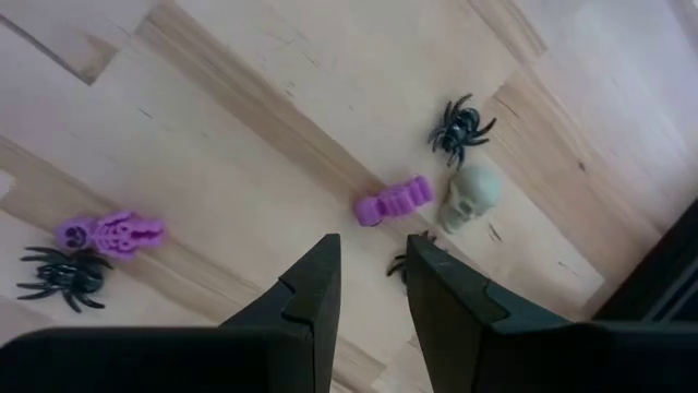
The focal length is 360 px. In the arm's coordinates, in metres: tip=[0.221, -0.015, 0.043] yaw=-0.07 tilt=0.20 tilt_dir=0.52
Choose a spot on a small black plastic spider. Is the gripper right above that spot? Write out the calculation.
Small black plastic spider: pixel (394, 269)
Going straight down, the gripper lands at: (347, 206)
Error right in the picture: about 0.023 m
Error up in the picture: about -0.032 m
Picture right, in the arm's axes = (cos(yaw), sin(yaw)) = (cos(-0.07), sin(-0.07)) = (0.998, -0.070)
Picture up, in the arm's axes = (-sin(yaw), cos(yaw)) = (0.070, 0.998)
Move = error right * picture right + error up * picture up = 0.023 * (0.998, -0.070) + (-0.032) * (0.070, 0.998) = (0.021, -0.034) m
Target = tip + move = (0.221, -0.015) + (0.021, -0.034) = (0.242, -0.049) m
Distance to move = sqrt(0.021^2 + (-0.034)^2) = 0.040 m
Lined up (within 0.02 m)? 0.040 >= 0.02, so no
